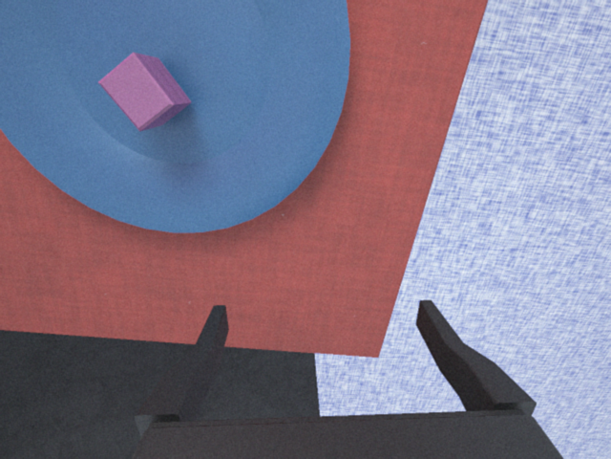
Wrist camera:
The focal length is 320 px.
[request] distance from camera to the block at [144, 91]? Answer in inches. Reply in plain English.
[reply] The depth of the block at [144, 91] is 6 in.
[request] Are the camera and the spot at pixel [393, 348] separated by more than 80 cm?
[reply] Yes
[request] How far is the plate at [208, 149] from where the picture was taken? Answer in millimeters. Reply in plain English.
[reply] The plate at [208, 149] has a depth from the camera of 191 mm.
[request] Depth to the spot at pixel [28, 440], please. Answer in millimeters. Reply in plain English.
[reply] From the lens, the spot at pixel [28, 440] is about 450 mm away.
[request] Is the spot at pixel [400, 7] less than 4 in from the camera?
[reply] No
